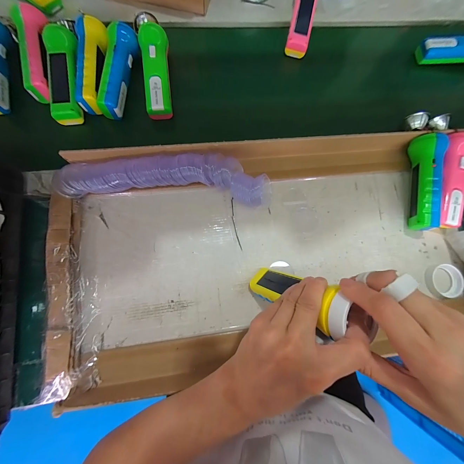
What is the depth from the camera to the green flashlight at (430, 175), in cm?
36.1
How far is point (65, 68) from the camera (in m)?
0.35
